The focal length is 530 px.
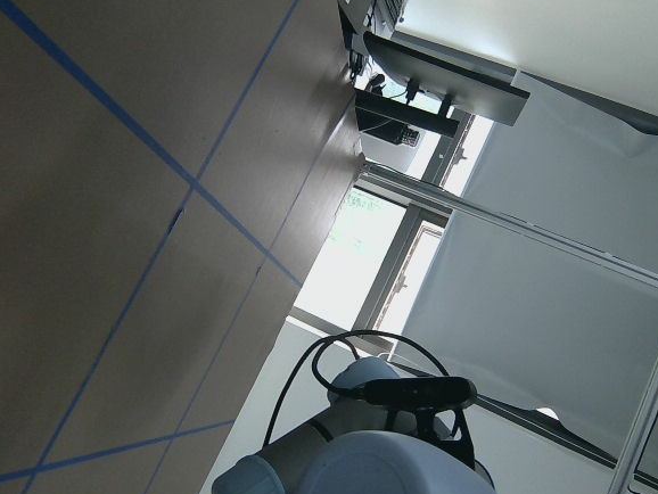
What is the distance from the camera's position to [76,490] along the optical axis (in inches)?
28.26

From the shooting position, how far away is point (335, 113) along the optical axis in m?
1.07

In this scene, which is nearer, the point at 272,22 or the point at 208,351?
the point at 272,22

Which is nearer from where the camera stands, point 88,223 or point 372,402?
point 372,402

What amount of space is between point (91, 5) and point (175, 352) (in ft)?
1.81

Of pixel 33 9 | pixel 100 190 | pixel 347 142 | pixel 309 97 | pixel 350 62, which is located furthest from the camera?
pixel 347 142

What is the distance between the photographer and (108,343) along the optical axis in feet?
2.12

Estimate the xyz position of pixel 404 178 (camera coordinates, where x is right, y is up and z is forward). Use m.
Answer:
(0.204, 0.186, 1.429)

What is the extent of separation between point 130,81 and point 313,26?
1.317 ft

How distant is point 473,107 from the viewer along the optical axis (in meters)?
1.17

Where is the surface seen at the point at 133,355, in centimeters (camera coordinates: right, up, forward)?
(-26.7, -14.9, 71.9)

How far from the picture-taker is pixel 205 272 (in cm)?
82.2

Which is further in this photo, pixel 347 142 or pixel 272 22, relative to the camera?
pixel 347 142

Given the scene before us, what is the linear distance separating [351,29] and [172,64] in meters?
0.61

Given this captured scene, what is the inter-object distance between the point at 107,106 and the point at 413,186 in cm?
103.2

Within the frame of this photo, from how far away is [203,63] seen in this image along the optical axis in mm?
595

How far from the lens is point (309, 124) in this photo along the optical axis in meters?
0.97

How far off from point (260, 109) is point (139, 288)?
305mm

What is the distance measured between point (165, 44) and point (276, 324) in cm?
87.1

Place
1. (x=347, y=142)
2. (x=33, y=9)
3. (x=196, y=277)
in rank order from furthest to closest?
(x=347, y=142) → (x=196, y=277) → (x=33, y=9)

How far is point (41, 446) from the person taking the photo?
60.3cm

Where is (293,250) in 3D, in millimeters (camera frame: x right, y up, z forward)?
(-81, -9, 1188)

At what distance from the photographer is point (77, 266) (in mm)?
538
